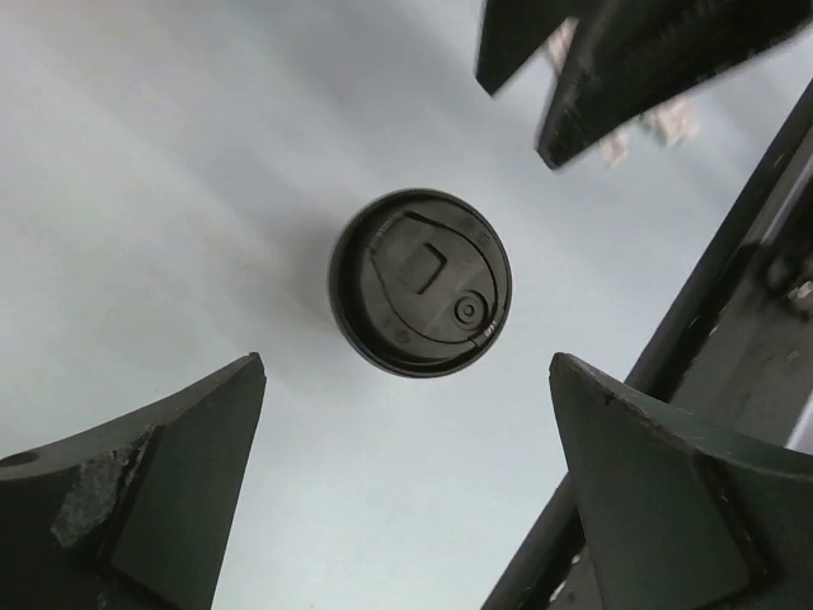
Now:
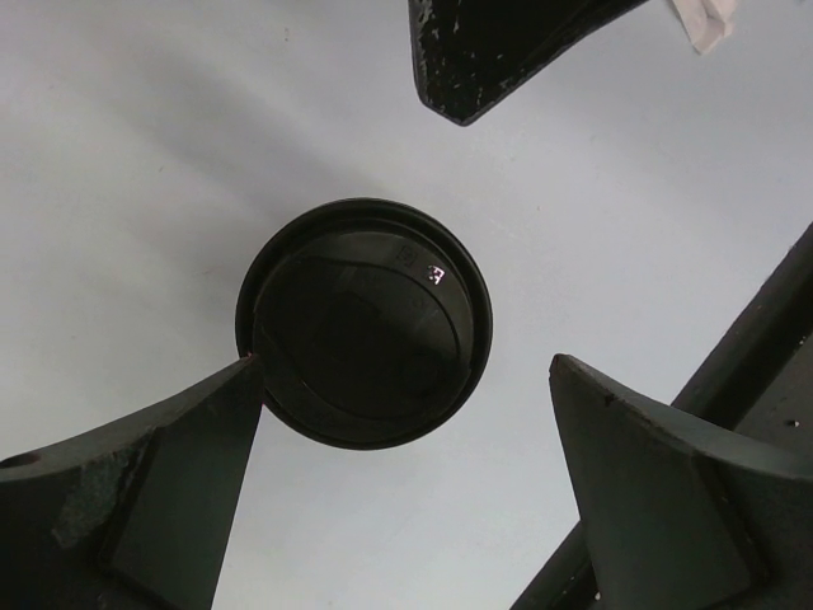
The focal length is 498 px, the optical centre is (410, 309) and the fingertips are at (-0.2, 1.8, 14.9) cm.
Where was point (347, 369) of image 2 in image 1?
[420, 300]
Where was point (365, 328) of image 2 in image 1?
[436, 271]
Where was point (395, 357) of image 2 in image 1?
[454, 296]
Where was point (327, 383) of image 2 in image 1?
[405, 308]
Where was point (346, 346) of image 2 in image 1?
[421, 283]
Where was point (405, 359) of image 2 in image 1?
[461, 298]
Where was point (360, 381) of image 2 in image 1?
[428, 311]
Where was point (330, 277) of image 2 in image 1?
[416, 230]
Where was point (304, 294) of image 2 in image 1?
[397, 239]
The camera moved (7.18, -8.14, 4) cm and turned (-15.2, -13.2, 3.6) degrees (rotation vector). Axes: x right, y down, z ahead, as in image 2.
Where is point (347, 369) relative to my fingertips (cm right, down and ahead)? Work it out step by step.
Match in image 1: (420, 300)
Lens distortion: small
Without the rotation = (420, 300) rotated by (15.2, 13.2, -3.6) degrees = (536, 156)
Disparity in y = 156 - 369 = -213 px
Pixels from centre = 156 - 309 = -153 px
Depth = (focal length * move down - pixels from centre * move ahead) / disparity = (498 * (-8.14) - (-153) * 4) / (-213) = (-4053.72 - (-612)) / (-213) = -3441.72 / (-213) = 16.2 cm
Right of the camera = (x - centre x) * depth / focal length = (347 - 410) * 16.2 / 498 = -2.0 cm
Down from the camera = (y - centre y) * depth / focal length = (369 - 309) * 16.2 / 498 = 2.0 cm
Offset = (right, down, depth) - fingertips = (-2.0, 2.0, 16.2) - (-0.2, 1.8, 14.9) = (-1.8, 0.2, 1.3) cm
Is that point where the fingertips would close? maybe
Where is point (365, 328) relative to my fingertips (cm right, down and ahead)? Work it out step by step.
Match in image 1: (436, 271)
Lens distortion: small
Without the rotation = (436, 271) rotated by (15.2, 13.2, -3.6) degrees = (553, 121)
Disparity in y = 121 - 328 = -207 px
Pixels from centre = 121 - 309 = -188 px
Depth = (focal length * move down - pixels from centre * move ahead) / disparity = (498 * (-8.14) - (-188) * 4) / (-207) = (-4053.72 - (-752)) / (-207) = -3301.72 / (-207) = 16.0 cm
Right of the camera = (x - centre x) * depth / focal length = (365 - 410) * 16.0 / 498 = -1.4 cm
Down from the camera = (y - centre y) * depth / focal length = (328 - 309) * 16.0 / 498 = 0.6 cm
Offset = (right, down, depth) - fingertips = (-1.4, 0.6, 16.0) - (-0.2, 1.8, 14.9) = (-1.2, -1.2, 1.1) cm
Is that point where the fingertips would close? no
